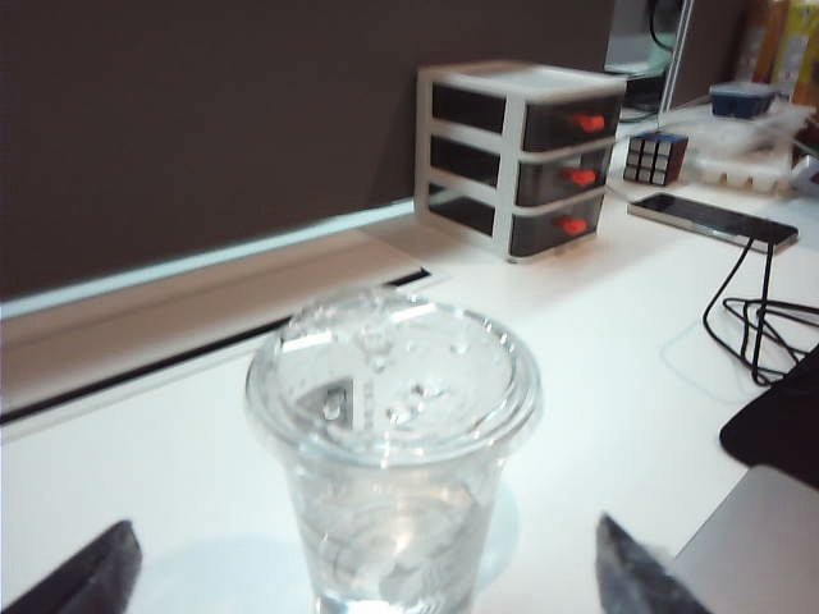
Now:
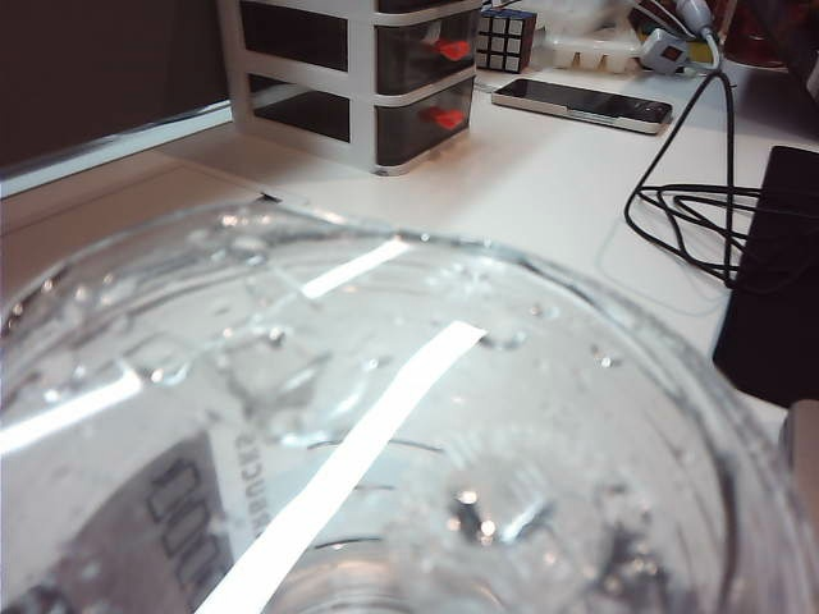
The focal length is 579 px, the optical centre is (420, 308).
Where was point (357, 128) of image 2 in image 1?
[498, 228]
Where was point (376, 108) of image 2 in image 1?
[513, 215]
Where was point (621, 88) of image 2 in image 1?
[756, 208]
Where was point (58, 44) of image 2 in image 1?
[311, 159]
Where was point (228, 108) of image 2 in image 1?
[412, 203]
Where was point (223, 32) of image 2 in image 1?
[417, 152]
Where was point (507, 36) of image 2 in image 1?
[656, 156]
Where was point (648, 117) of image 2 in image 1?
[768, 237]
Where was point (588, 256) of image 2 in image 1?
[655, 346]
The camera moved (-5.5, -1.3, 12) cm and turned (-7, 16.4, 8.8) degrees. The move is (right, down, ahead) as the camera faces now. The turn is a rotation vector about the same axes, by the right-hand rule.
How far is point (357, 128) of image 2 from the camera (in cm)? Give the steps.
Match in image 1: (498, 228)
Lens distortion: small
Without the rotation = (498, 228) rotated by (7, -16.4, -8.8) degrees = (312, 155)
Disparity in x = 312 - 357 = -45 px
Pixels from centre = 312 - 420 = -108 px
Depth = (focal length · move right - pixels from centre · move ahead) / disparity = (579 · (-5.5) - (-108) · 12) / (-45) = (-3184.5 - (-1296)) / (-45) = -1888.5 / (-45) = 42.0 cm
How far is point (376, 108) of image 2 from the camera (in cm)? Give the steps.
Match in image 1: (513, 215)
Lens distortion: small
Without the rotation = (513, 215) rotated by (7, -16.4, -8.8) degrees = (325, 140)
Disparity in x = 325 - 376 = -51 px
Pixels from centre = 325 - 420 = -95 px
Depth = (focal length · move right - pixels from centre · move ahead) / disparity = (579 · (-5.5) - (-95) · 12) / (-51) = (-3184.5 - (-1140)) / (-51) = -2044.5 / (-51) = 40.1 cm
